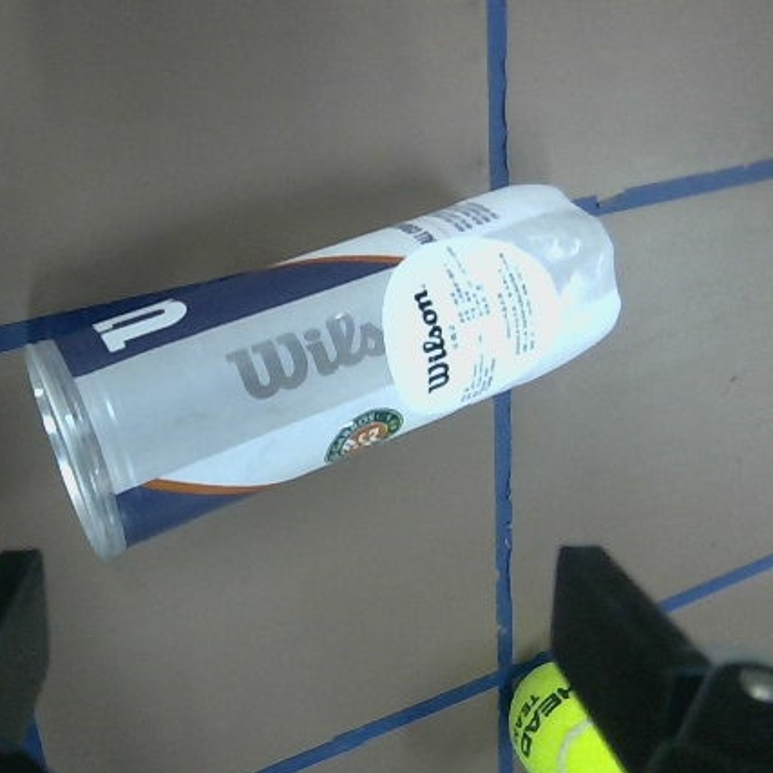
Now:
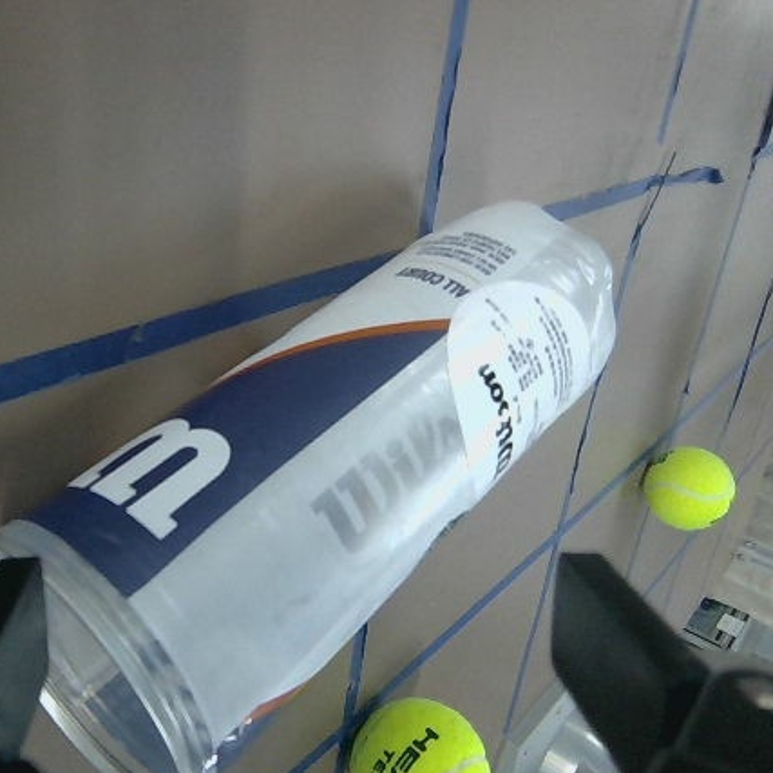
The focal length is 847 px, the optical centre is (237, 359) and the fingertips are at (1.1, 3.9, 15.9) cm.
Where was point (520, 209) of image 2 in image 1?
[535, 187]
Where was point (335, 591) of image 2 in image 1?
[234, 420]
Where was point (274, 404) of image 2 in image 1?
[232, 292]
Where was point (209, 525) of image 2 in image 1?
[145, 351]
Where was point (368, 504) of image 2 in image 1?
[276, 367]
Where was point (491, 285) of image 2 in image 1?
[458, 238]
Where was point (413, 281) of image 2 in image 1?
[396, 231]
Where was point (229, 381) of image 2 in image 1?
[219, 278]
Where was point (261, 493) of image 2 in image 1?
[192, 340]
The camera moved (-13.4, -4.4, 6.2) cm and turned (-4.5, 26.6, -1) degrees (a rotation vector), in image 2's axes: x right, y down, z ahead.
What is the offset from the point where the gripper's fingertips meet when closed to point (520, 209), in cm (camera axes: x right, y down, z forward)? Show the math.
In image 1: (535, 187)
Lens distortion: small
With the camera's turn undone = (535, 187) rotated by (4.5, -26.6, 1) degrees = (135, 128)
Parallax in x = 135 − 520 = -385 px
Pixels from centre = 135 − 237 = -102 px
Depth = (focal length × move right − pixels from centre × move ahead) / parallax = (847 × (-13.4) − (-102) × 6.2) / (-385) = (-11349.8 − (-632.4)) / (-385) = -10717.4 / (-385) = 27.8 cm
Right of the camera = (x − centre x) × depth / focal length = (520 − 237) × 27.8 / 847 = 9.3 cm
Down from the camera = (y − centre y) × depth / focal length = (209 − 359) × 27.8 / 847 = -4.9 cm
Offset = (right, down, depth) − fingertips = (9.3, -4.9, 27.8) − (1.1, 3.9, 15.9) = (8.2, -8.8, 11.9) cm
Would closing now pinch that exact spot? no
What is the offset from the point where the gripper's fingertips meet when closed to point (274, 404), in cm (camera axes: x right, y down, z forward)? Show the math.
In image 1: (232, 292)
Lens distortion: small
With the camera's turn undone = (232, 292) rotated by (4.5, -26.6, 1) degrees = (-194, 207)
Parallax in x = -194 − 274 = -468 px
Pixels from centre = -194 − 237 = -431 px
Depth = (focal length × move right − pixels from centre × move ahead) / parallax = (847 × (-13.4) − (-431) × 6.2) / (-468) = (-11349.8 − (-2672.2)) / (-468) = -8677.6 / (-468) = 18.5 cm
Right of the camera = (x − centre x) × depth / focal length = (274 − 237) × 18.5 / 847 = 0.8 cm
Down from the camera = (y − centre y) × depth / focal length = (404 − 359) × 18.5 / 847 = 1.0 cm
Offset = (right, down, depth) − fingertips = (0.8, 1.0, 18.5) − (1.1, 3.9, 15.9) = (-0.3, -2.9, 2.6) cm
Would closing now pinch that exact spot? no
